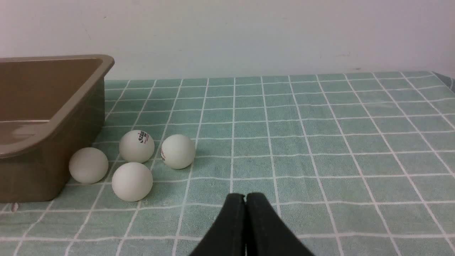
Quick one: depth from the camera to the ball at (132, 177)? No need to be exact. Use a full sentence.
The depth of the ball at (132, 177) is 32 cm.
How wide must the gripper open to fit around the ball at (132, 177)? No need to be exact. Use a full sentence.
To fit around the ball at (132, 177), the fingers should spread 4 cm.
